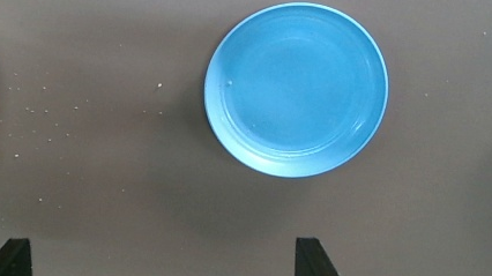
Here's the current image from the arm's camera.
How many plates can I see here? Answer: One
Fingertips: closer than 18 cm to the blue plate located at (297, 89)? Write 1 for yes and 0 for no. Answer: 0
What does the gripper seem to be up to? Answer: Perhaps tidying a table; it's not clear
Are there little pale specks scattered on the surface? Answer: Yes, mostly on the left
